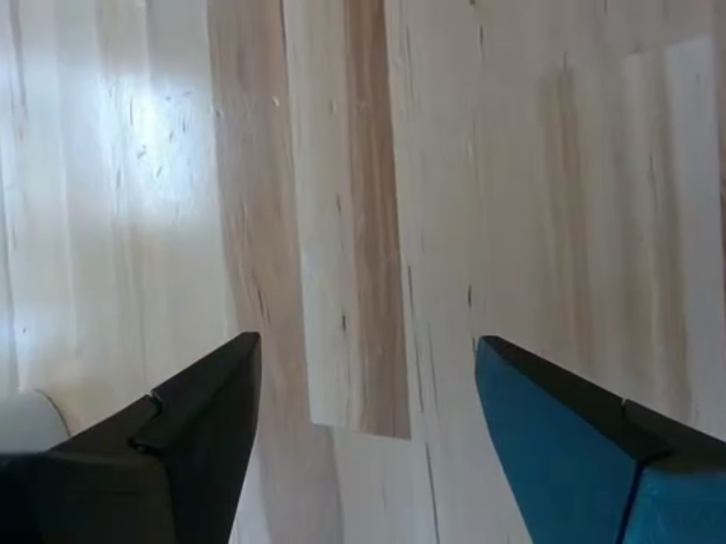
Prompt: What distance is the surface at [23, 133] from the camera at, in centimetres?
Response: Approximately 31.5 centimetres.

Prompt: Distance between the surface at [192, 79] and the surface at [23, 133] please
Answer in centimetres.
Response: I'd say 17.4 centimetres.

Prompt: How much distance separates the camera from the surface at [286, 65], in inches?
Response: Approximately 7.7 inches.

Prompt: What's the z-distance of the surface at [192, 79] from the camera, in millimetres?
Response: Its depth is about 226 millimetres.

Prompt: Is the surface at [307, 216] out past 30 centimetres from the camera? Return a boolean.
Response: false

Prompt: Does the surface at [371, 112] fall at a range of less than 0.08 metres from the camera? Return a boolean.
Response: false

